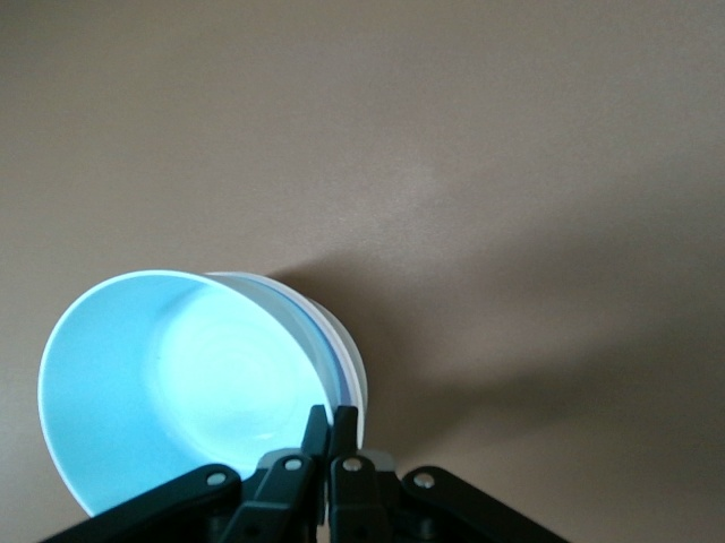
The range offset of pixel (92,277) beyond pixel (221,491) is one hundred sixty-six millimetres.
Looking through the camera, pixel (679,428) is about one hundred eighty-five millimetres away.
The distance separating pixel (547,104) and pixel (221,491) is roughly one hundred ninety-three millimetres.
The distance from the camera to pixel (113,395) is one hundred eighty-five millimetres.
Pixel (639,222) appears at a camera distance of one hundred eighty-five millimetres.
